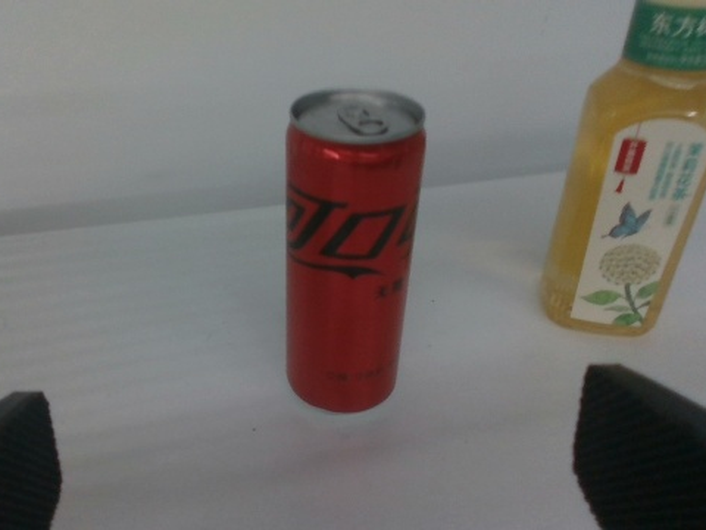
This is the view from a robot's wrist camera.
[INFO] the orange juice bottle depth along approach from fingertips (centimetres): 21
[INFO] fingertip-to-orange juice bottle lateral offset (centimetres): right 16
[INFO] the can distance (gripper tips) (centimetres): 16
